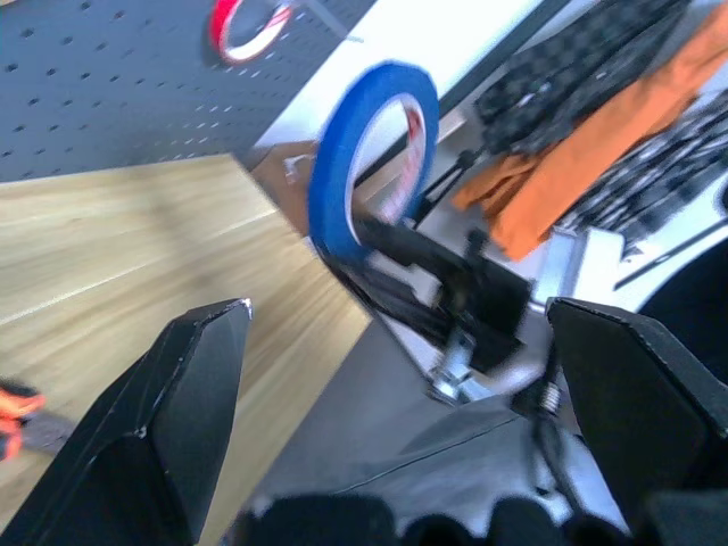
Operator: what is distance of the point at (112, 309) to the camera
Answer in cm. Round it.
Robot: 32 cm
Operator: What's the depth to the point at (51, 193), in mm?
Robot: 337 mm
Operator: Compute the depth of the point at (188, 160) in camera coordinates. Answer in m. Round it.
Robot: 0.49 m
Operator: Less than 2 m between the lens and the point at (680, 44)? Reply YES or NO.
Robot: YES
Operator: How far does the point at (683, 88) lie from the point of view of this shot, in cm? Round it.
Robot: 103 cm
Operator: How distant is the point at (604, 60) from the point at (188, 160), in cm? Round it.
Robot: 106 cm
